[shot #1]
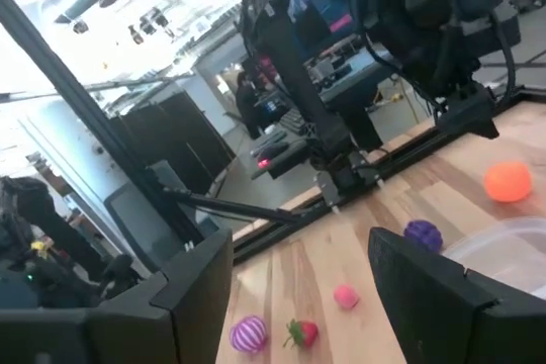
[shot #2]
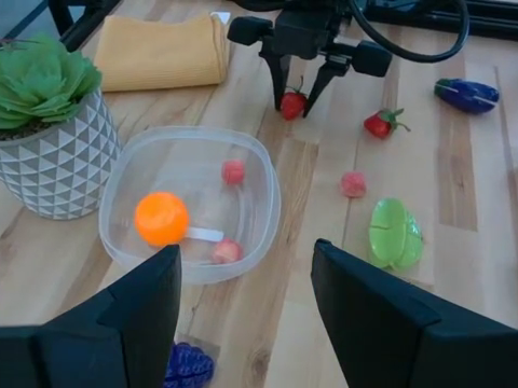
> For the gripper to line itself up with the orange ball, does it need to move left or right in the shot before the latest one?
Right.
